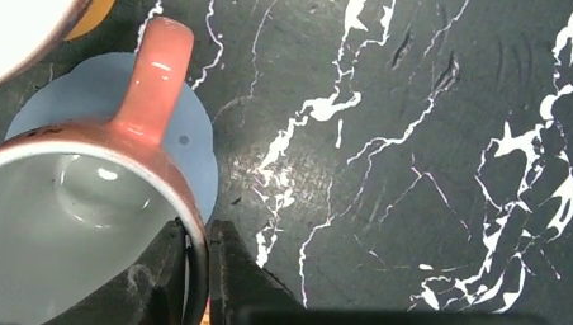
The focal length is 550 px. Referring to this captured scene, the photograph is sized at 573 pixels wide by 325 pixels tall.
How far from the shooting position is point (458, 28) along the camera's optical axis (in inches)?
8.58

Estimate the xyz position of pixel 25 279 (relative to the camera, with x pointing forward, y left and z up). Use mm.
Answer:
(151, 76, -34)

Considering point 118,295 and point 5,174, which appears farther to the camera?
point 5,174

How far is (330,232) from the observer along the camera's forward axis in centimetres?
23.5

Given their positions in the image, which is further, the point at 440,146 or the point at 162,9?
the point at 440,146

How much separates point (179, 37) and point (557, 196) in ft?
0.611

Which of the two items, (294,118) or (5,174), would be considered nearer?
(5,174)

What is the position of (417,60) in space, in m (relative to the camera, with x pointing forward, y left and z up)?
(0.219, -0.050, 0.039)

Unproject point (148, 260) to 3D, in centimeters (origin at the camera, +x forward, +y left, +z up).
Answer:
(10.9, 2.8, -2.0)

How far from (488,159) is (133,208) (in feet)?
0.480

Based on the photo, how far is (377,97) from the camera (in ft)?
0.723

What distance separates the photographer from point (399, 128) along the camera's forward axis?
0.226 meters

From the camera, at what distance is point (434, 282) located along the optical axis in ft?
0.824

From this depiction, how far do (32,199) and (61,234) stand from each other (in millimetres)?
16

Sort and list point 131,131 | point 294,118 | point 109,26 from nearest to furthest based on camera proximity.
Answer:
point 131,131 < point 109,26 < point 294,118

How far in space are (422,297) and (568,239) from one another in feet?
0.226

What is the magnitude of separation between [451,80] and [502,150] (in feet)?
0.127

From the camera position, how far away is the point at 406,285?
0.817ft

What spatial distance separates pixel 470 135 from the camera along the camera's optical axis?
23.3 cm

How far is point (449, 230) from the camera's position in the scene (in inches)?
9.62

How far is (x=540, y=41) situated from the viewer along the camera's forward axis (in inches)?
8.89

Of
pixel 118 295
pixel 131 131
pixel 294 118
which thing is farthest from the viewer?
pixel 294 118

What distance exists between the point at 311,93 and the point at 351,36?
2.6 cm
